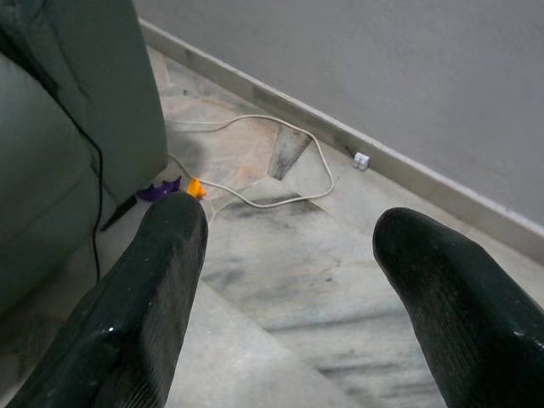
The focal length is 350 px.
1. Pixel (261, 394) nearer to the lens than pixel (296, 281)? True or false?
True.
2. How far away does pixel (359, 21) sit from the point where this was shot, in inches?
27.3 in.
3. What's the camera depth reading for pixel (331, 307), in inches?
29.1 in.
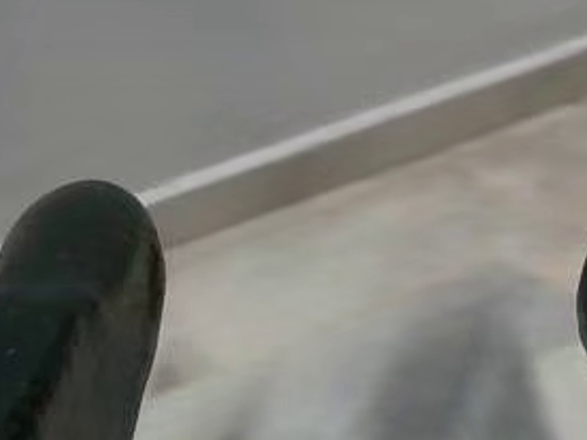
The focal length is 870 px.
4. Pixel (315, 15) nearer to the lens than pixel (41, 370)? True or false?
False.
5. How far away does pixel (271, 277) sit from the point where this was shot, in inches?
37.6 in.
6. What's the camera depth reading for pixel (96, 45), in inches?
31.8 in.
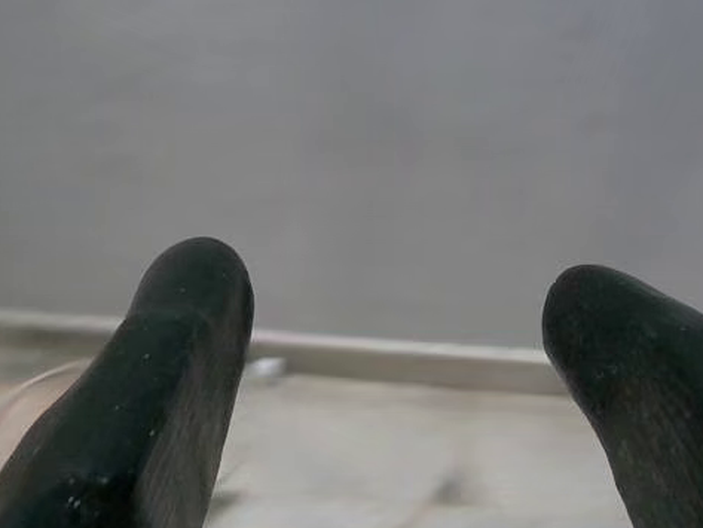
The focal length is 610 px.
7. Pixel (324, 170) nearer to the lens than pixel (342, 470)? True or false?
True.
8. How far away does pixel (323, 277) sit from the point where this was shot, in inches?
30.5 in.
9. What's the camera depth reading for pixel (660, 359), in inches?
2.8 in.
